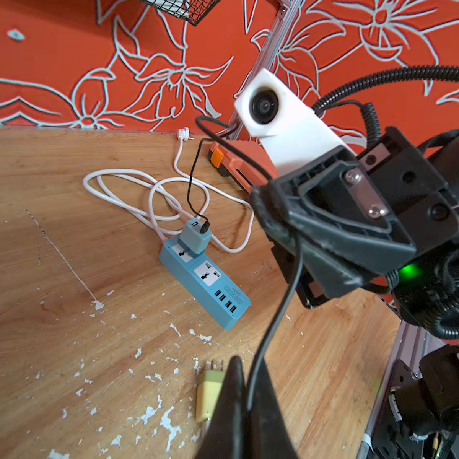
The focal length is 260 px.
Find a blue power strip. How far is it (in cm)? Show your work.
Location: (194, 270)
Opposite edges: (166, 240), (240, 317)
Span in pixels = sqrt((240 - 166)^2 + (317 - 240)^2) = 107 px
Physical span: about 15.7 cm
Depth = focal length * physical span / span in pixels = 260 * 15.7 / 107 = 38.1 cm
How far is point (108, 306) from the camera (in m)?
0.328
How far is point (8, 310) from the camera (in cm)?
27.7
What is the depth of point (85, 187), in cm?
39.9
